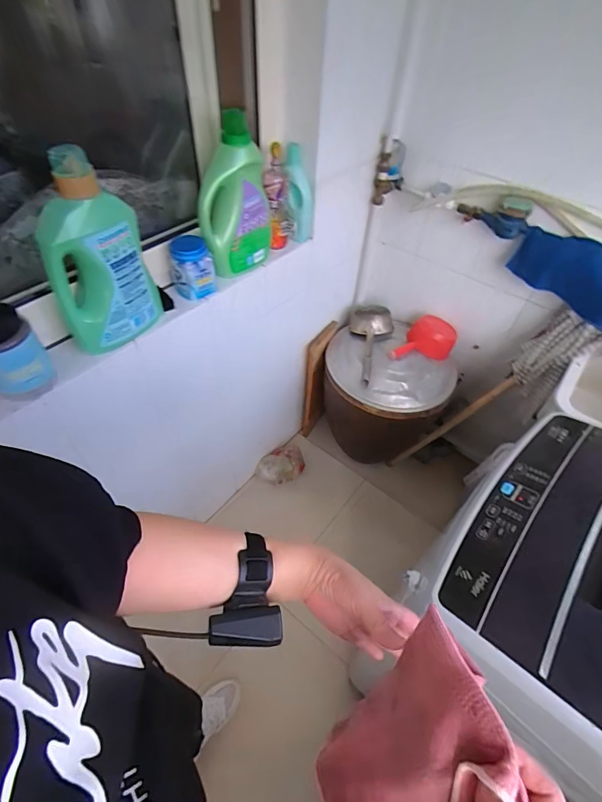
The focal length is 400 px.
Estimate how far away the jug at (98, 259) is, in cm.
70.4
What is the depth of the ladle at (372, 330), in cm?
144.9
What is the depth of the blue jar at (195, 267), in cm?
91.9
